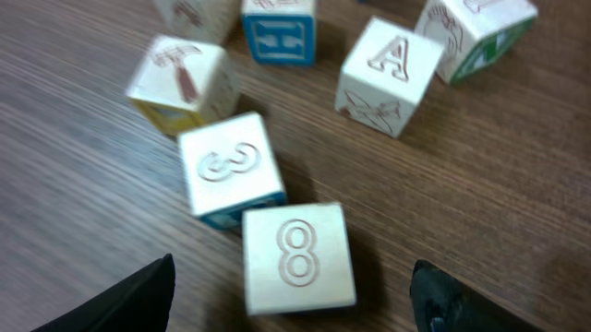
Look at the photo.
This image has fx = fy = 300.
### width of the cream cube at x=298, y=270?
about 0.032m

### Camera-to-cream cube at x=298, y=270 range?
about 0.089m

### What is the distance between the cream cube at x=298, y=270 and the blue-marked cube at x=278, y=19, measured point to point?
about 0.101m

